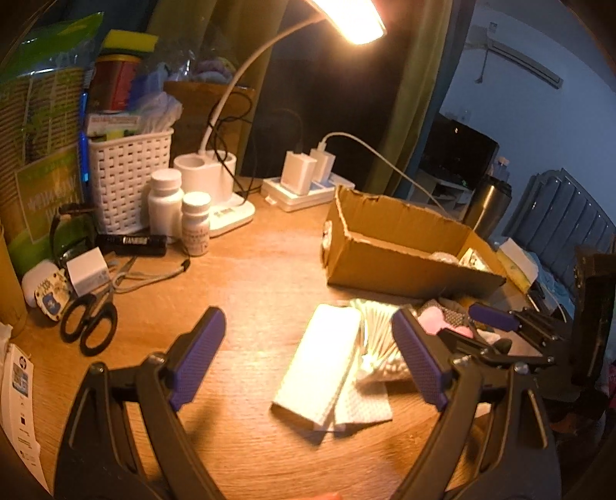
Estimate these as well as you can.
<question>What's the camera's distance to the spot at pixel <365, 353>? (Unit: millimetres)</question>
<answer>165 millimetres</answer>
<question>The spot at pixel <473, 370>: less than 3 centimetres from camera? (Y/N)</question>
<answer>N</answer>
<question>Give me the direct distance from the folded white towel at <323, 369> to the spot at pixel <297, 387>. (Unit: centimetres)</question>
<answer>2.4 centimetres</answer>
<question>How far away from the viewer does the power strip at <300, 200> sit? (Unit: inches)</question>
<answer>14.2 inches</answer>
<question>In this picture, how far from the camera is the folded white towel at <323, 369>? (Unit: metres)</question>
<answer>0.150 metres</answer>
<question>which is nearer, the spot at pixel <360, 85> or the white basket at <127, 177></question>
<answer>the white basket at <127, 177></answer>
